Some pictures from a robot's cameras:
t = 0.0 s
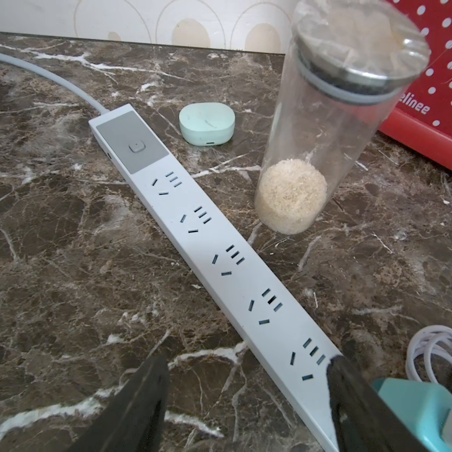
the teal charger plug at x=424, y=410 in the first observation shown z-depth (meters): 0.123
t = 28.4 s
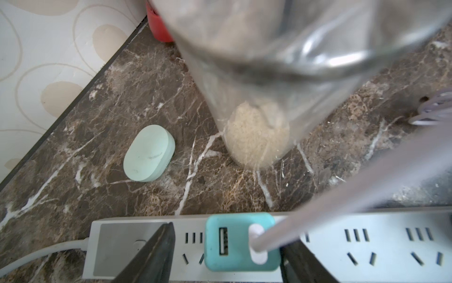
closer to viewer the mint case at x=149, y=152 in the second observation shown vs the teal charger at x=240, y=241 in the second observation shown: teal charger
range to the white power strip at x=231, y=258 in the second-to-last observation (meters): 0.195
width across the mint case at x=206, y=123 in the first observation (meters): 0.058
